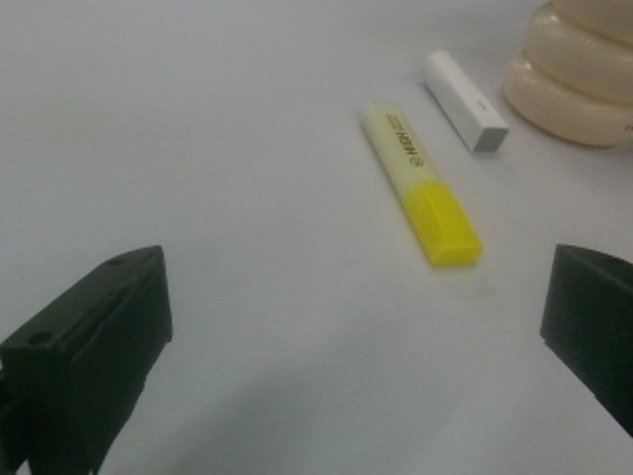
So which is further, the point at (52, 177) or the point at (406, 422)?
point at (52, 177)
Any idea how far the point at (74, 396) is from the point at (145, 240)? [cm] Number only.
12.1
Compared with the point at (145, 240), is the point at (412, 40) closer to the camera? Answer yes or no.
no
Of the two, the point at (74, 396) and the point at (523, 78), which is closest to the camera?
point at (74, 396)
